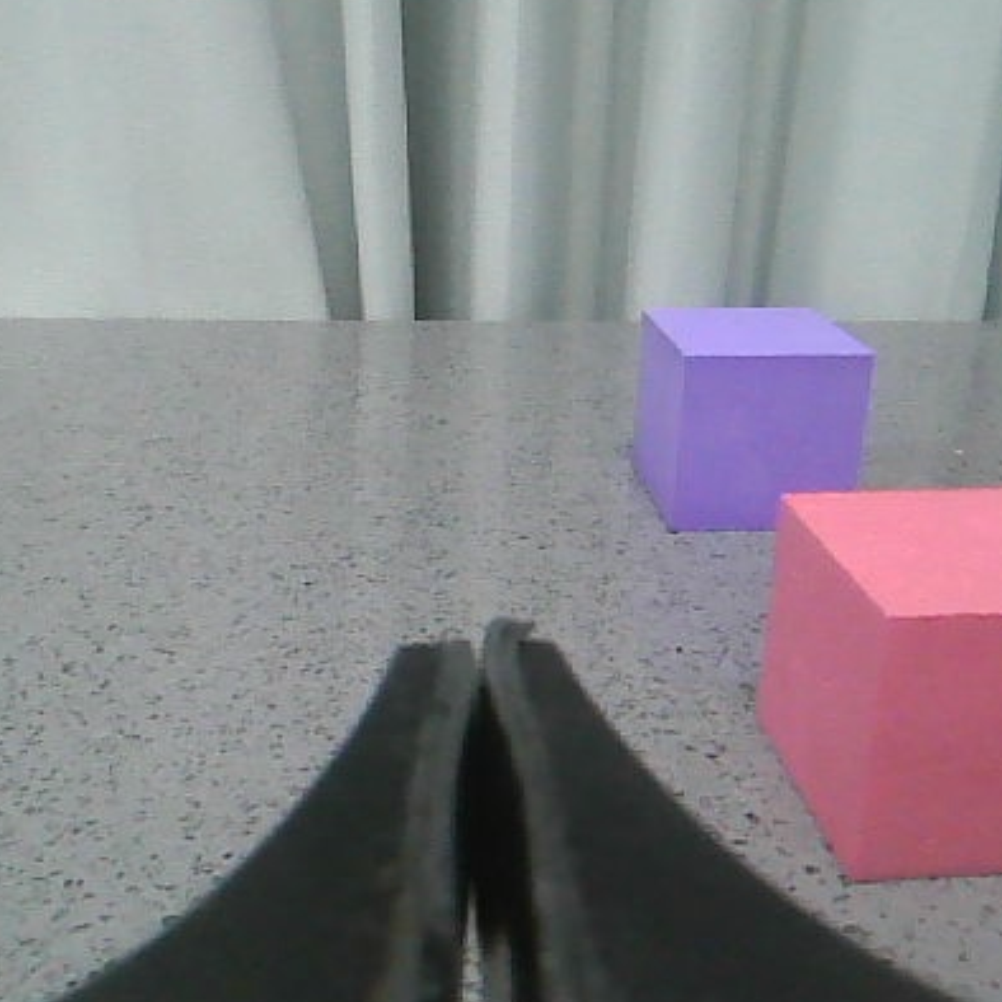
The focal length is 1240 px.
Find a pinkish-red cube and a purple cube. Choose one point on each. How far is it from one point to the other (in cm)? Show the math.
Pinkish-red cube: at (975, 662), depth ≈ 23.3 cm
Purple cube: at (756, 395), depth ≈ 39.1 cm
Gap across the image ≈ 5.5 cm
Depth gap = 39.1 − 23.3 = 15.8 cm
Total distance = √(gap across the image² + depth gap²) = √(5.5² + 15.8²) = 16.7 cm
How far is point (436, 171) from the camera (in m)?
0.657
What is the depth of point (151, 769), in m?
0.278
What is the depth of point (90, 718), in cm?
29.6
